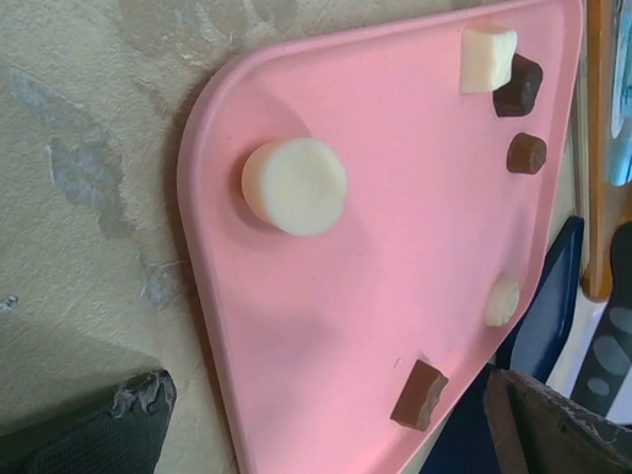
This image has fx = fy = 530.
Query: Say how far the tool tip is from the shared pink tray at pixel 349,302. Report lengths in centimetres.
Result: 7.3 centimetres
